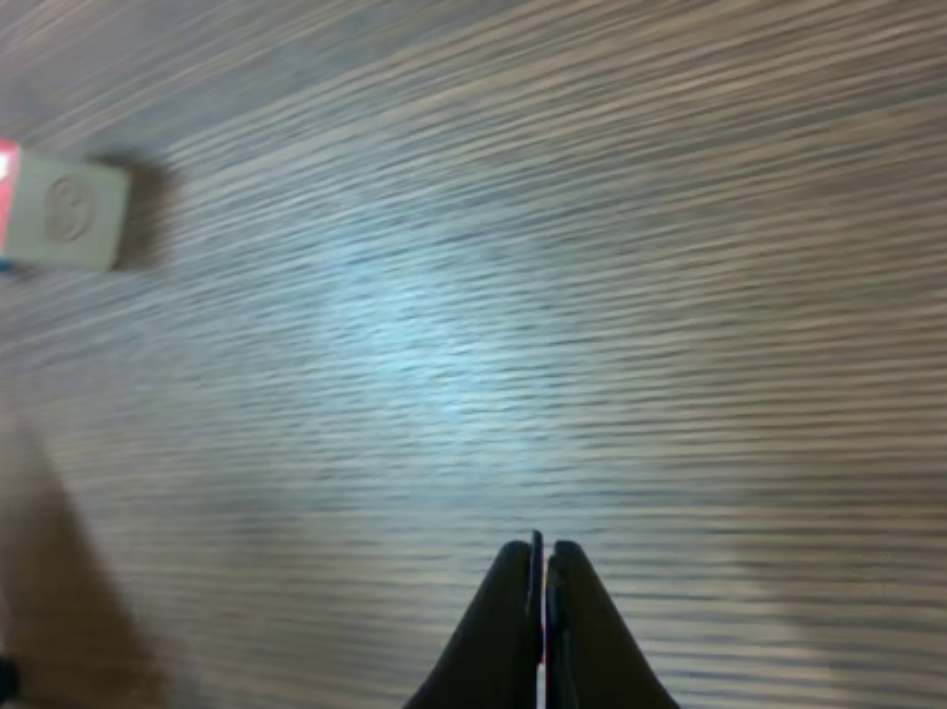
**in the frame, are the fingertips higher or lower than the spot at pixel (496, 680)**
In the frame, the fingertips appear higher than the spot at pixel (496, 680).

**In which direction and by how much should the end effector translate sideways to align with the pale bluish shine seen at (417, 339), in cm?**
That's 2.7 cm to the left.

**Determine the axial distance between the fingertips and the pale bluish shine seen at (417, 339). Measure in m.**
0.066 m in the pointing direction.

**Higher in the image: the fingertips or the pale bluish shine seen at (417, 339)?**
In the image, the pale bluish shine seen at (417, 339) appears higher than the fingertips.

